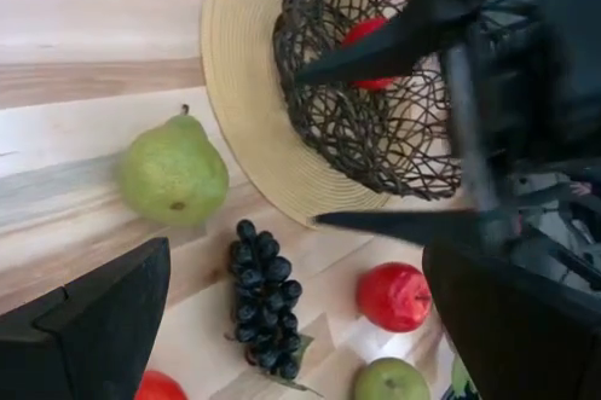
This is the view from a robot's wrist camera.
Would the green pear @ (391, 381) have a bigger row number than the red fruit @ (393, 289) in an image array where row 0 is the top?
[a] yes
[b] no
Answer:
a
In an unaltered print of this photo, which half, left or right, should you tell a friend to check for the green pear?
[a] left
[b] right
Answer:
b
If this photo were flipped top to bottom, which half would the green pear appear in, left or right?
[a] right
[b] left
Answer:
a
